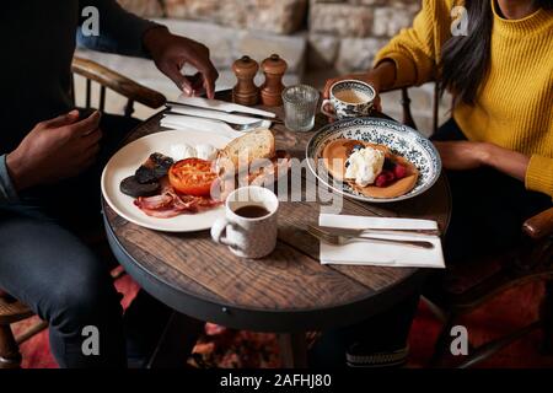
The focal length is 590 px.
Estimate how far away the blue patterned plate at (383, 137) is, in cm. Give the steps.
Opposite edges: (305, 159), (441, 159)
Actual size ≈ 31.6 cm
Size in the image = 441 - 305 = 136 px
Depth = focal length * actual size / size in the image = 590 * 31.6 / 136 = 137.1 cm
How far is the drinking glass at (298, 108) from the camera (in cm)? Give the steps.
Opposite edges: (300, 84), (300, 132)
Actual size ≈ 11.7 cm
Size in the image = 132 - 84 = 48 px
Depth = focal length * actual size / size in the image = 590 * 11.7 / 48 = 143.8 cm
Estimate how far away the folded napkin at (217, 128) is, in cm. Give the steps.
Opposite edges: (165, 114), (259, 128)
Actual size ≈ 23.1 cm
Size in the image = sqrt((259 - 165)^2 + (128 - 114)^2) = 95 px
Depth = focal length * actual size / size in the image = 590 * 23.1 / 95 = 143.5 cm
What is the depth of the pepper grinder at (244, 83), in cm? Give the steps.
Opposite edges: (245, 55), (245, 105)
Actual size ≈ 12.8 cm
Size in the image = 105 - 55 = 50 px
Depth = focal length * actual size / size in the image = 590 * 12.8 / 50 = 151.0 cm
